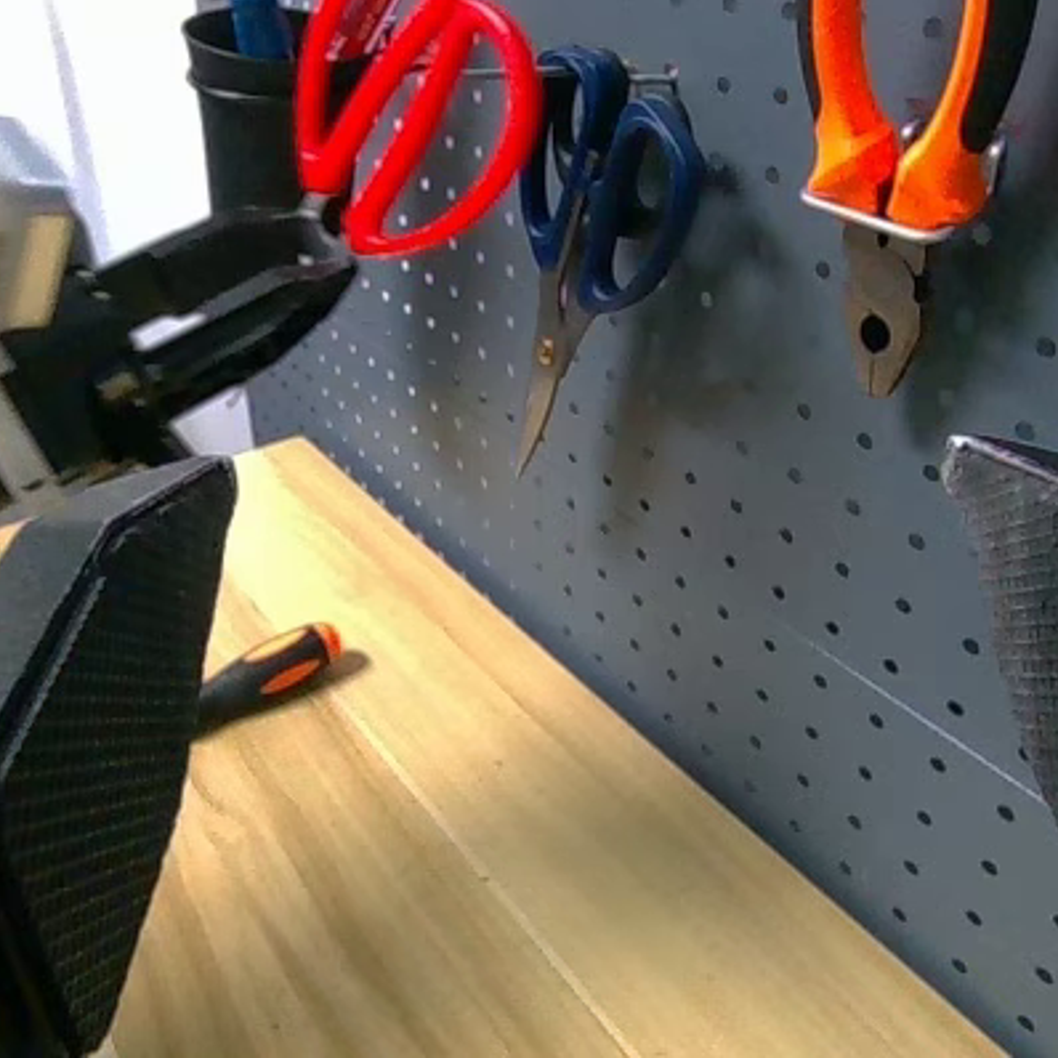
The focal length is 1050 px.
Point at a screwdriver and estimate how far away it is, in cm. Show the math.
Pixel: (259, 668)
Endpoints: (251, 647), (280, 704)
Apparent span = sqrt((280 - 251)^2 + (704 - 647)^2) = 64 px
Real span ≈ 3.0 cm
Distance from the camera = focal length * real span / apparent span = 1050 * 3.0 / 64 = 49.2 cm
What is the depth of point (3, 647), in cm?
6.6
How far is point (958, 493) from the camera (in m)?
0.104
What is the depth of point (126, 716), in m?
0.074
